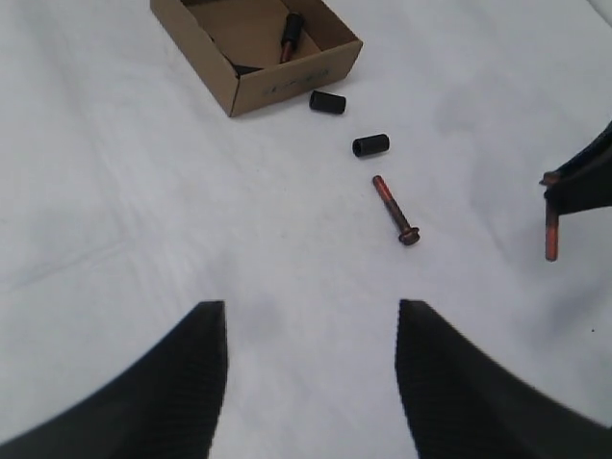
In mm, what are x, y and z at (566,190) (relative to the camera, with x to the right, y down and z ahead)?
(192, -29, 353)

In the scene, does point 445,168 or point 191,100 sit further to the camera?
point 445,168

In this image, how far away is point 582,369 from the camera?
0.425m

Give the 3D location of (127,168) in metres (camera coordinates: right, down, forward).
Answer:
(-0.143, -0.049, 0.381)

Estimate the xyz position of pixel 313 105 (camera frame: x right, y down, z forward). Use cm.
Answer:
(0.7, -12.3, 46.6)

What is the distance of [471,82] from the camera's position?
56.7 centimetres

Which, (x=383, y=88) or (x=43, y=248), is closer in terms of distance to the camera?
(x=43, y=248)

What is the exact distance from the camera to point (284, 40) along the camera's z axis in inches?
19.28

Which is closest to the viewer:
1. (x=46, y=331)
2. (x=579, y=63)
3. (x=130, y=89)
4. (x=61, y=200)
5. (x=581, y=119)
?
(x=46, y=331)

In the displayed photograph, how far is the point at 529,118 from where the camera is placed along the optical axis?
567 millimetres

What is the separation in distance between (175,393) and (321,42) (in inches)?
19.21

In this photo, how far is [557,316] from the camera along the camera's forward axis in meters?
0.443

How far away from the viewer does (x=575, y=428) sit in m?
0.067

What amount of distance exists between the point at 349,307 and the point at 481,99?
1.068ft

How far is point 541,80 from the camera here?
61.2cm

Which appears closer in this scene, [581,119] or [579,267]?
[579,267]

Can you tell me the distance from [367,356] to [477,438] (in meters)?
0.308

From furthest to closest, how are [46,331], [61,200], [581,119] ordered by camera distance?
1. [581,119]
2. [61,200]
3. [46,331]

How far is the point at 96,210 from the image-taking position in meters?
0.358

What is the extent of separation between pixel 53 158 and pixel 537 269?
437 mm

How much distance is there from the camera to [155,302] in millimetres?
341

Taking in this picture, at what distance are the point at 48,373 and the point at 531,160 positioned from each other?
1.646 feet

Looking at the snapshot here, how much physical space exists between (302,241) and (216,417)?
0.951 feet
